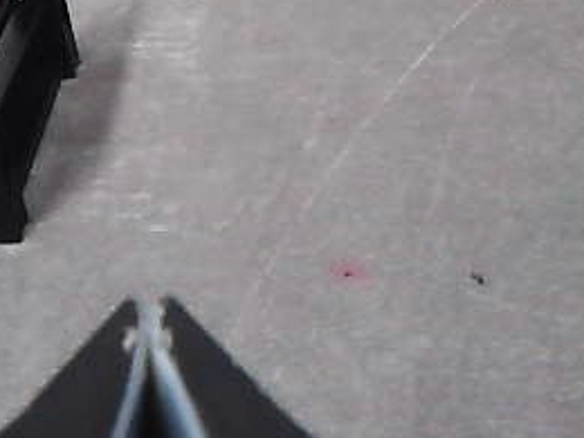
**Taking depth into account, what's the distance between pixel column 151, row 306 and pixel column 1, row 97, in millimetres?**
89 mm

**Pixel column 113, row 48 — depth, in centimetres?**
42.8 cm

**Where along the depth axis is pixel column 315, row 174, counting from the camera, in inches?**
13.7 in

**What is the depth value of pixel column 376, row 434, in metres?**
0.265 m

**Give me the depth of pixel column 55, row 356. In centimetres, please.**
29.2 cm

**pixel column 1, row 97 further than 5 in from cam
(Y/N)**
Y

